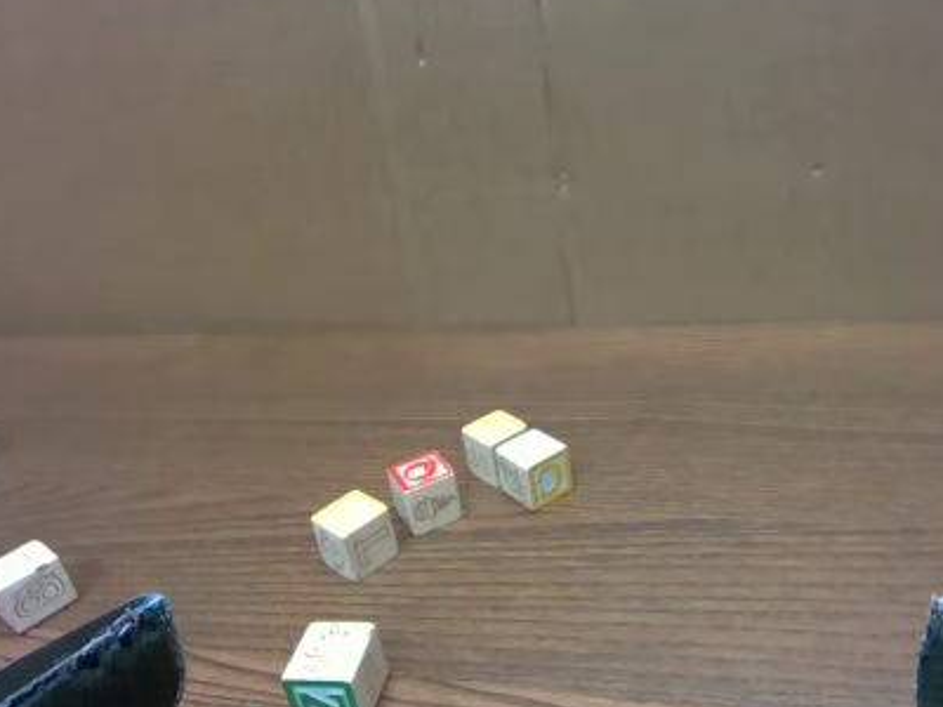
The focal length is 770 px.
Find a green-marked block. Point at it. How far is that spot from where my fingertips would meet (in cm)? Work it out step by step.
Where the fingertips would meet: pixel (543, 638), depth ≈ 9.5 cm
Green-marked block: pixel (333, 672), depth ≈ 30.0 cm
Ahead = object depth - fingertip depth = 30.0 - 9.5 = 20.5 cm
Right of the fingertips ≈ -8.3 cm
Down from the fingertips ≈ 8.9 cm
Total distance = √(ahead² + right² + down²) = √(20.5² + (-8.3)² + 8.9²) = 23.8 cm
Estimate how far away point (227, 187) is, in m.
0.696
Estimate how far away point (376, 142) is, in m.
0.637
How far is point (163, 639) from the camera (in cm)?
9.1
